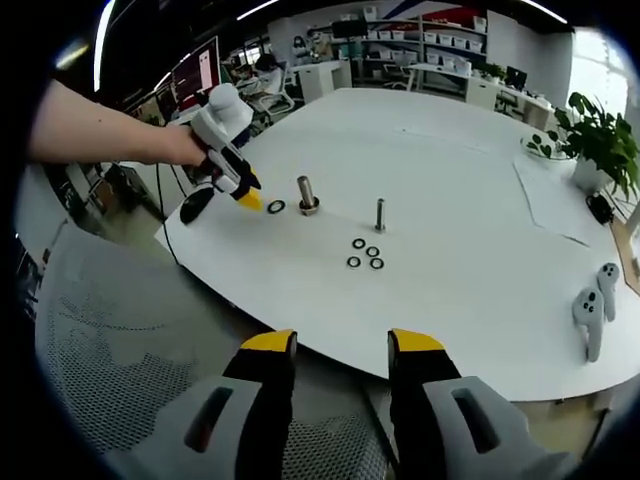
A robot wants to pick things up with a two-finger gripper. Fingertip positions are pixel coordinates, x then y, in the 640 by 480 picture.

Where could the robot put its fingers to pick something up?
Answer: [[364, 216], [396, 219]]

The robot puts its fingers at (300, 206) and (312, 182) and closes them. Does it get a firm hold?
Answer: Yes

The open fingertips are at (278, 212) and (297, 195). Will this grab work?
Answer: No

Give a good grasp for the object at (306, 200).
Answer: [[291, 198], [322, 191]]

